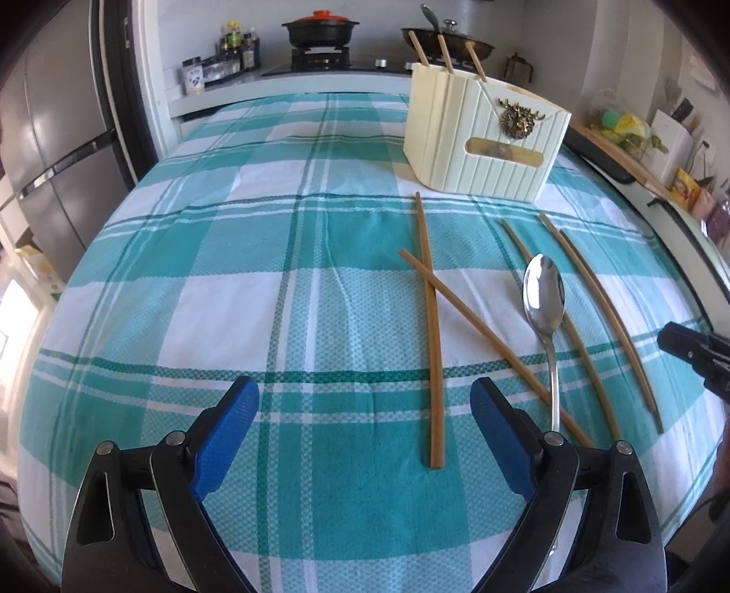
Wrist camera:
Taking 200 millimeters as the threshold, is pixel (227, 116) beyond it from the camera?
yes
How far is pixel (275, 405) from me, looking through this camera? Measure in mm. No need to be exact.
roughly 133 millimeters
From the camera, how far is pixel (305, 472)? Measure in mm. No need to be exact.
roughly 113 millimeters
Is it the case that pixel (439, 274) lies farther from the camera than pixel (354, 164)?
no
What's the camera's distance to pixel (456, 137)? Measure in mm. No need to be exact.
roughly 217 millimeters
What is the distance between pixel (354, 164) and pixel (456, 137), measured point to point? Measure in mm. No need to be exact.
roughly 121 millimeters
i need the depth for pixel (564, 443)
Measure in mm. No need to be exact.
roughly 61 millimeters
